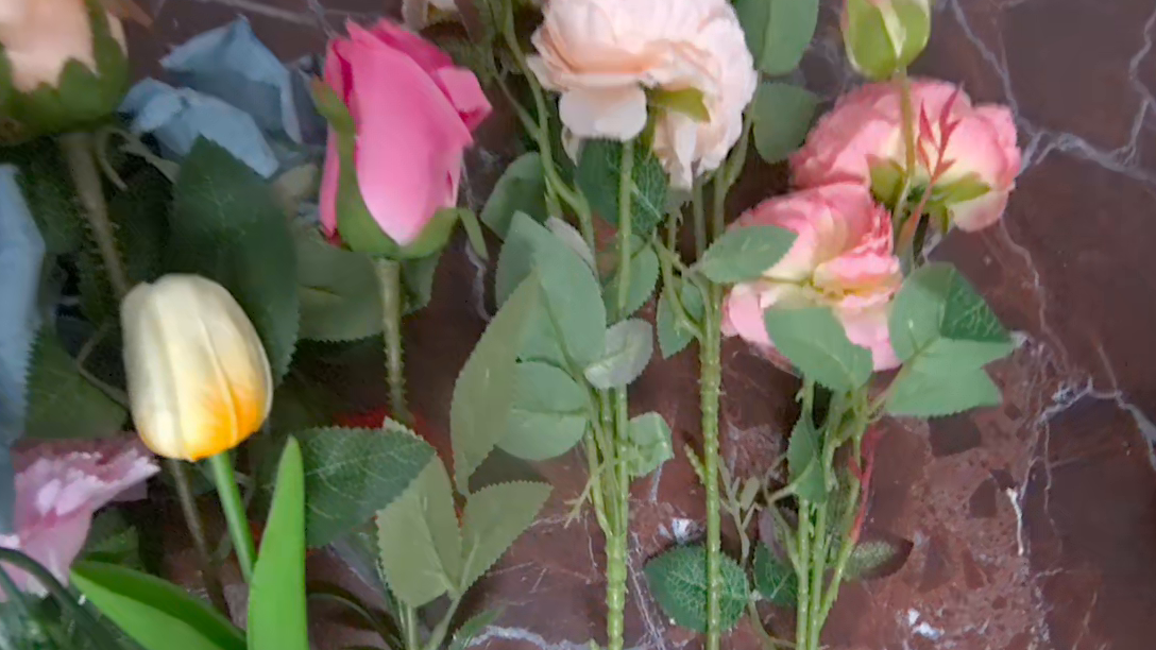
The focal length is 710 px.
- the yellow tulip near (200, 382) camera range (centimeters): 17.5
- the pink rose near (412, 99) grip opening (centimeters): 3.6
